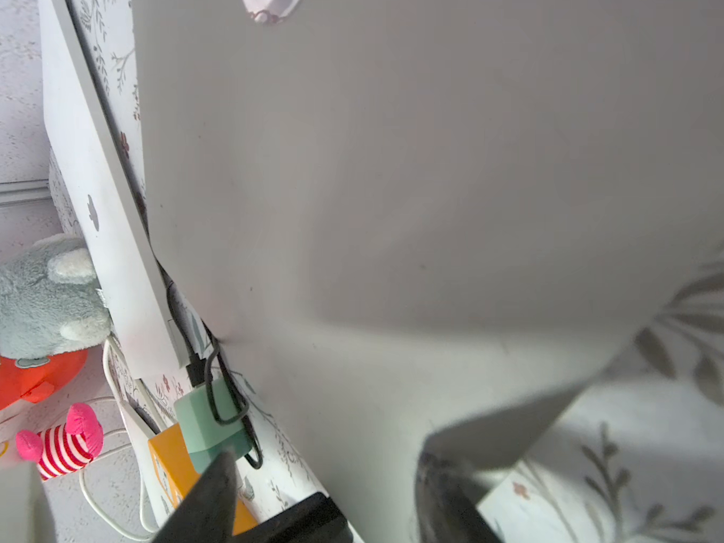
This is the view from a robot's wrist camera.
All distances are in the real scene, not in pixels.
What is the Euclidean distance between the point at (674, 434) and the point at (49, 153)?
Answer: That's roughly 77.2 cm.
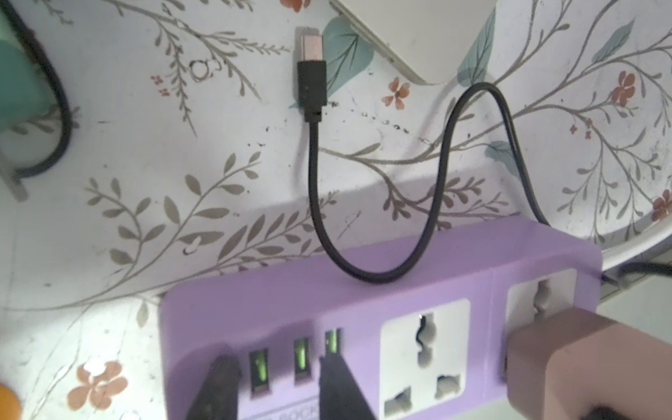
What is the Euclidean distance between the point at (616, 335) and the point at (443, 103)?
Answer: That's roughly 8.9 cm.
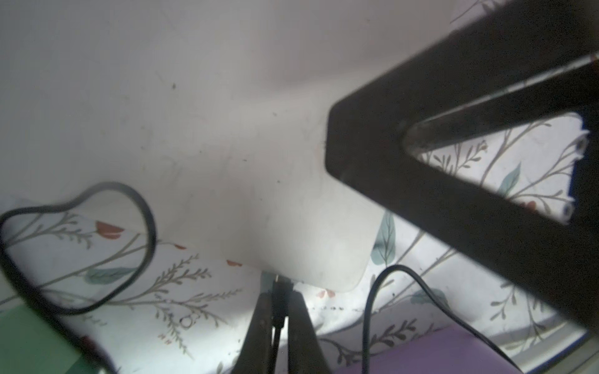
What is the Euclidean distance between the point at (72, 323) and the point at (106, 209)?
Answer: That's roughly 4.8 cm.
